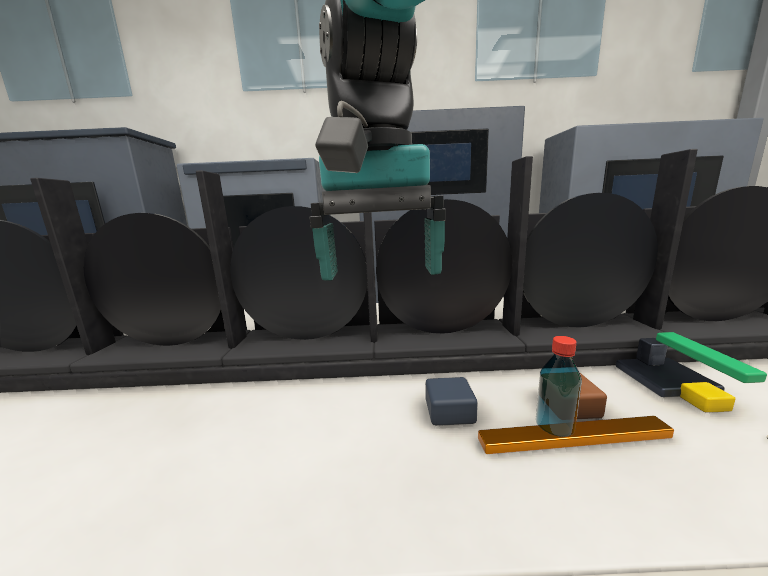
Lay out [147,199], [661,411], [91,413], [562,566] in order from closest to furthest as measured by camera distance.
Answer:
[562,566] < [661,411] < [91,413] < [147,199]

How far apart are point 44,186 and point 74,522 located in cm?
65.2

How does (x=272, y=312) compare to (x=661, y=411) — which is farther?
(x=272, y=312)

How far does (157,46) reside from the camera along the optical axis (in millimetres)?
2043

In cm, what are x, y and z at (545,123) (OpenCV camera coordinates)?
(116.3, -118.5, 219.1)

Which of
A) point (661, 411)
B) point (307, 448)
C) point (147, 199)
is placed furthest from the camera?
point (147, 199)

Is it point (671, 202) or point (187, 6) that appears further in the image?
point (187, 6)

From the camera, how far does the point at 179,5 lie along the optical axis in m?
1.988

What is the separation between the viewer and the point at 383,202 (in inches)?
10.51

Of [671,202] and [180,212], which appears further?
[180,212]

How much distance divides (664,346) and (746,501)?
0.327 m

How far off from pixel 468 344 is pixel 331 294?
338mm

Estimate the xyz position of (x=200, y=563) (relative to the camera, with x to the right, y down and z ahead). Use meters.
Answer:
(-0.201, 0.302, 0.333)

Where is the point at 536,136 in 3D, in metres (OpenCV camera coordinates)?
(1.109, -1.102, 2.212)

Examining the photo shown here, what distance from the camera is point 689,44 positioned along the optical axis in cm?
207.8

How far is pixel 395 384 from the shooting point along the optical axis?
656 mm

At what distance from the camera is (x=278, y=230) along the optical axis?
2.252 ft

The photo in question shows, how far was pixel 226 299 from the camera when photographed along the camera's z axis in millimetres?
696

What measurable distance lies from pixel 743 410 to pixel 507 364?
384mm

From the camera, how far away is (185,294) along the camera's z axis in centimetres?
72.1

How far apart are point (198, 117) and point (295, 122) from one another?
2.241 ft

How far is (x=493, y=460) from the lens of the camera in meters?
0.451

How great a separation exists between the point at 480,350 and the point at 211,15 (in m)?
2.706
